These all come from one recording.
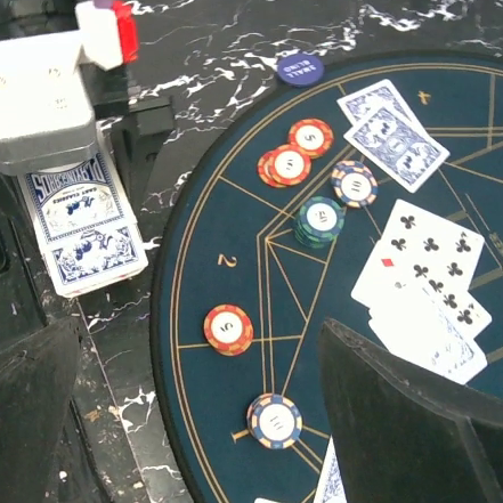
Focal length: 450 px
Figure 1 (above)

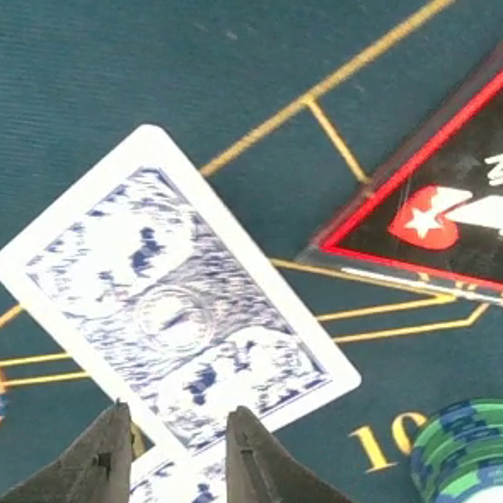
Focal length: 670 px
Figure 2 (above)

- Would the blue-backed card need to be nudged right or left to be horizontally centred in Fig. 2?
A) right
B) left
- A
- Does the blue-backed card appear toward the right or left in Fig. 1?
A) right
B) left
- A
